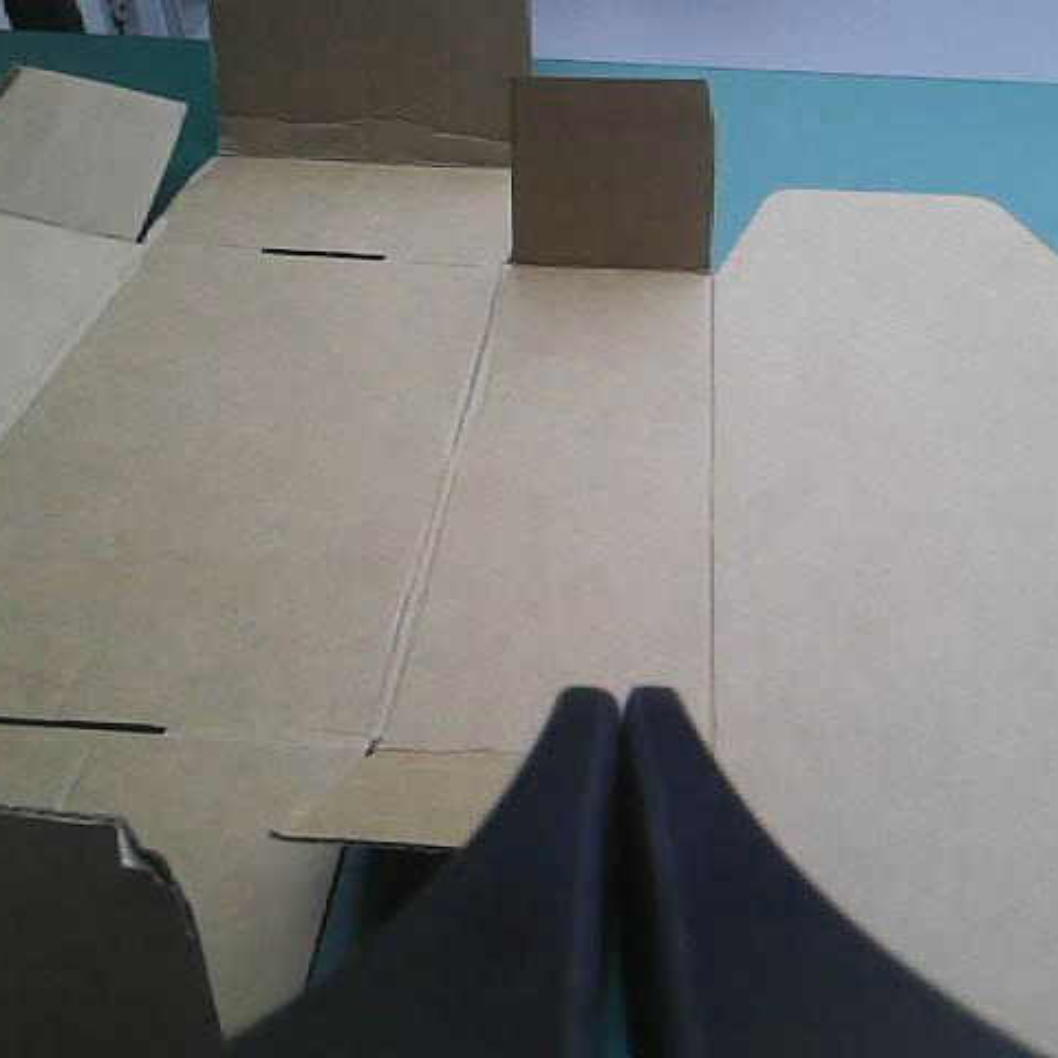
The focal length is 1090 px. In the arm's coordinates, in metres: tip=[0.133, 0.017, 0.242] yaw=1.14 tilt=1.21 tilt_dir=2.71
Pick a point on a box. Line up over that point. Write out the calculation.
Box: at (565, 441)
Spot straight below the gripper: below the picture
Error right in the picture ≈ -0.016 m
Error up in the picture ≈ 0.260 m
Picture right, in the arm's axes = (cos(yaw), sin(yaw)) = (cos(1.14), sin(1.14)) = (0.418, 0.909)
Picture up, in the arm's axes = (-sin(yaw), cos(yaw)) = (-0.909, 0.418)
Move = error right × picture right + error up × picture up = -0.016 × (0.418, 0.909) + 0.260 × (-0.909, 0.418) = (-0.243, 0.094) m
Target = tip + move = (0.133, 0.017) + (-0.243, 0.094) = (-0.110, 0.111) m
Distance to move = √((-0.243)² + 0.094²) = 0.261 m
Lined up before moving (within 0.02 m)? 0.261 ≥ 0.02, so no
